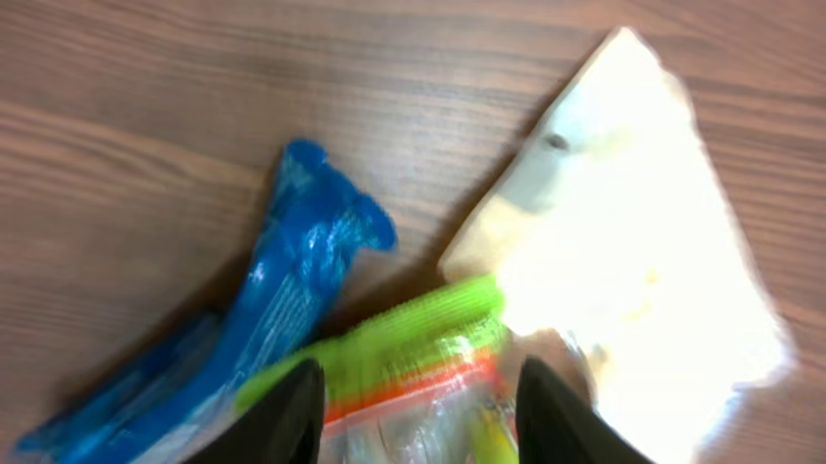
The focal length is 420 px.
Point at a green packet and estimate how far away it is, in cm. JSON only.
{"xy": [440, 333], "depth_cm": 16.5}
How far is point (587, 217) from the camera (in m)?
0.172
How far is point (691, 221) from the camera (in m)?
0.185
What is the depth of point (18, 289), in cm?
17.5
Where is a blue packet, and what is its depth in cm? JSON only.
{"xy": [161, 410], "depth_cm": 15.3}
